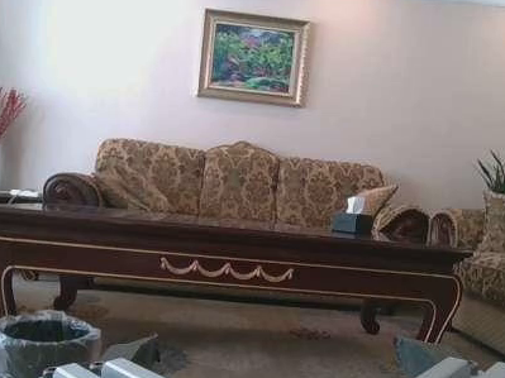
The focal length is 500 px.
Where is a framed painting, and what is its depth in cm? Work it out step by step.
Pixel: (255, 54)
Edges: (203, 52), (305, 63)
Span in the image = sqrt((305 - 203)**2 + (63 - 52)**2) = 103 px
True span ~ 77.3 cm
Depth = focal length * true span / span in the image = 500 * 77.3 / 103 = 375.2 cm
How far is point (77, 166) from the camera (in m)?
3.694
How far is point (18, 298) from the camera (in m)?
2.494
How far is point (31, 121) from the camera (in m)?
3.691
